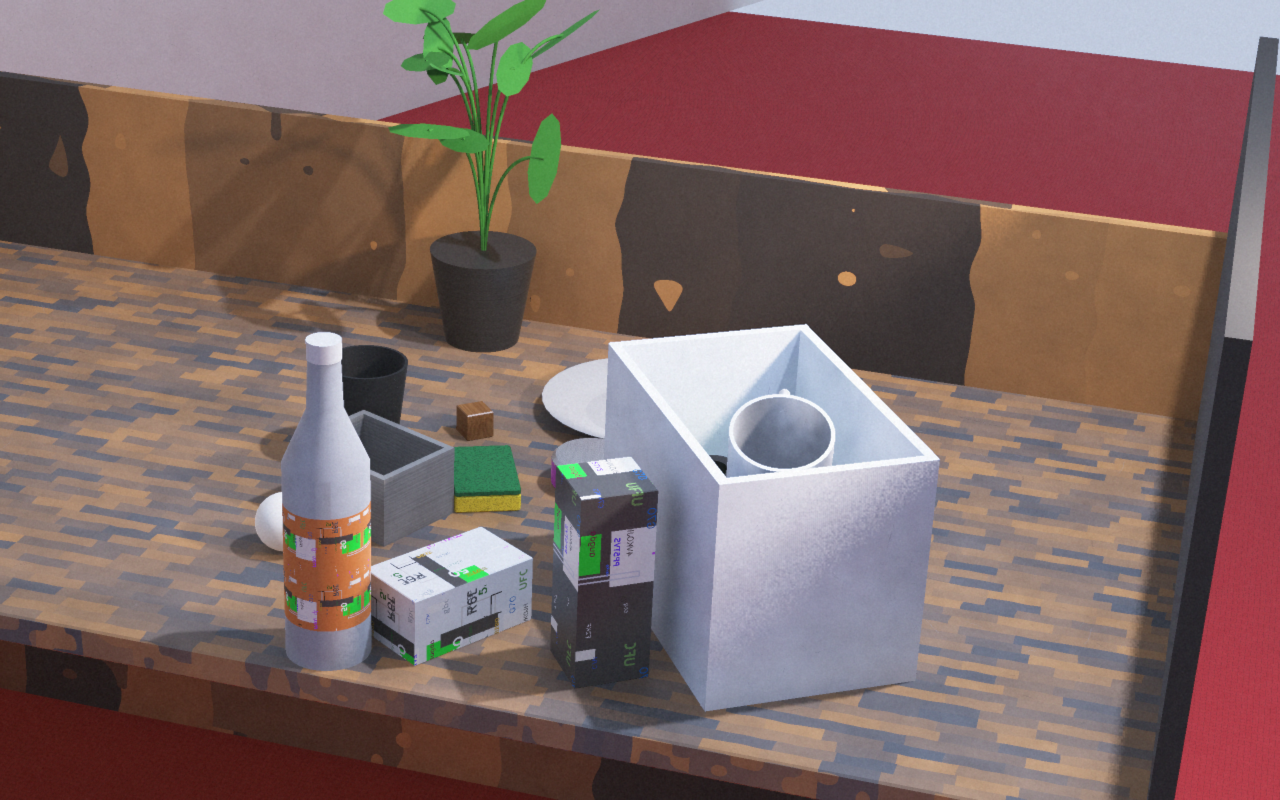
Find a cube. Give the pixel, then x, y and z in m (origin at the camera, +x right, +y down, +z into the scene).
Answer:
(474, 420), at (-0.176, 0.022, 2.419)

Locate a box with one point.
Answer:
(450, 595)

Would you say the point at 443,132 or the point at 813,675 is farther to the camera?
the point at 443,132

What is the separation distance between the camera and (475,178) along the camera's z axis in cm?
258.0

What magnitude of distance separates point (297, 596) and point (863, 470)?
1.646ft

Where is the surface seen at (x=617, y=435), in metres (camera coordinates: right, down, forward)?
(-0.021, 0.033, 2.130)

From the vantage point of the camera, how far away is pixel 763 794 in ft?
9.562

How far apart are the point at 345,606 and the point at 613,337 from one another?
0.798 m

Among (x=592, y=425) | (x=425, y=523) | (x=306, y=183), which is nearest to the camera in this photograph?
(x=425, y=523)

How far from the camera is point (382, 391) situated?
2.317 metres

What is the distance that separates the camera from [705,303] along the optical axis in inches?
104.82

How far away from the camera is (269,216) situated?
277.5cm

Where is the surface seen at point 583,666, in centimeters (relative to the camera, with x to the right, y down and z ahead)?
(-4.9, 23.2, 198.1)

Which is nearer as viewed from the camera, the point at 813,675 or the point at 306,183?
the point at 813,675

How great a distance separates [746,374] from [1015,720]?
16.91 inches

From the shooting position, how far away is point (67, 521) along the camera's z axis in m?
2.225

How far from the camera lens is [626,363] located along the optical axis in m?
2.087

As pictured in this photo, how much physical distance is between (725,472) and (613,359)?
14.8 centimetres

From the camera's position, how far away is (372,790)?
300.7 cm
